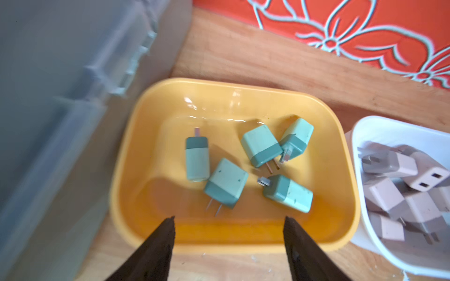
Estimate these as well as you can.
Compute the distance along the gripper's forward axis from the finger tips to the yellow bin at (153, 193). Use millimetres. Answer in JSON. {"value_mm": 81}
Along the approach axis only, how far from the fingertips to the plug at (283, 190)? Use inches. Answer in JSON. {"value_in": 2.9}
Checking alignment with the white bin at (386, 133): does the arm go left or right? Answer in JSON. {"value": "right"}
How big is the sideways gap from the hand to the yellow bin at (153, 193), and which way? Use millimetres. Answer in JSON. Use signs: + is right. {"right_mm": -91}
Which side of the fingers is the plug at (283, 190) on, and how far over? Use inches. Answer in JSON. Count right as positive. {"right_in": 2.6}
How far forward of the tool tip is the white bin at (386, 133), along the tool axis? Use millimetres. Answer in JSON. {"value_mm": 148}
